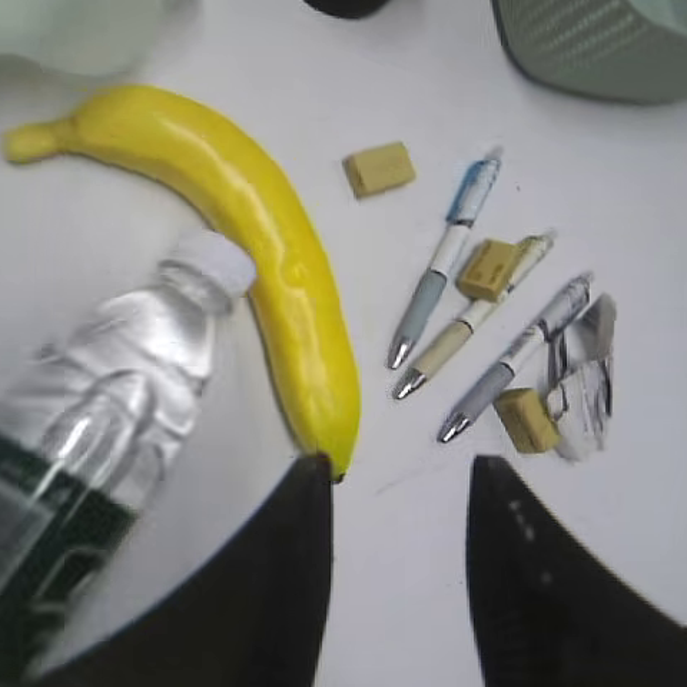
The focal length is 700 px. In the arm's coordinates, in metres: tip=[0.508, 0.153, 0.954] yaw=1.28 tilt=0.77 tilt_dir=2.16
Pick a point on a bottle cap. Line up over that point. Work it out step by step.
Bottle cap: pixel (205, 251)
Going straight down, the gripper lands at: (169, 489)
Error right in the picture ≈ 0.013 m
Error up in the picture ≈ 0.090 m
Picture right, in the arm's axes = (cos(yaw), sin(yaw)) = (cos(1.28), sin(1.28)) = (0.287, 0.958)
Picture up, in the arm's axes = (-sin(yaw), cos(yaw)) = (-0.958, 0.287)
Move = error right · picture right + error up · picture up = 0.013 · (0.287, 0.958) + 0.090 · (-0.958, 0.287) = (-0.082, 0.038) m
Goal = tip + move = (0.508, 0.153) + (-0.082, 0.038) = (0.426, 0.191) m
Length of the move = √((-0.082)² + 0.038²) = 0.090 m
Lined up before moving (within 0.02 m)? 0.090 ≥ 0.02, so no
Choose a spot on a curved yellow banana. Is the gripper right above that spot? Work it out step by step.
Curved yellow banana: pixel (145, 129)
Going straight down, the gripper lands at: (169, 489)
Error right in the picture ≈ -0.013 m
Error up in the picture ≈ 0.138 m
Picture right, in the arm's axes = (cos(yaw), sin(yaw)) = (cos(1.28), sin(1.28)) = (0.287, 0.958)
Picture up, in the arm's axes = (-sin(yaw), cos(yaw)) = (-0.958, 0.287)
Move = error right · picture right + error up · picture up = -0.013 · (0.287, 0.958) + 0.138 · (-0.958, 0.287) = (-0.136, 0.027) m
Goal = tip + move = (0.508, 0.153) + (-0.136, 0.027) = (0.372, 0.180) m
Length of the move = √((-0.136)² + 0.027²) = 0.139 m
Lined up (within 0.02 m)? 0.139 ≥ 0.02, so no
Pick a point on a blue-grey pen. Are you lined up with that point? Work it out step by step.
Blue-grey pen: pixel (481, 175)
Going straight down, the gripper lands at: (169, 489)
Error right in the picture ≈ 0.176 m
Error up in the picture ≈ 0.170 m
Picture right, in the arm's axes = (cos(yaw), sin(yaw)) = (cos(1.28), sin(1.28)) = (0.287, 0.958)
Picture up, in the arm's axes = (-sin(yaw), cos(yaw)) = (-0.958, 0.287)
Move = error right · picture right + error up · picture up = 0.176 · (0.287, 0.958) + 0.170 · (-0.958, 0.287) = (-0.112, 0.217) m
Goal = tip + move = (0.508, 0.153) + (-0.112, 0.217) = (0.396, 0.370) m
Length of the move = √((-0.112)² + 0.217²) = 0.244 m
Lined up (within 0.02 m)? 0.244 ≥ 0.02, so no
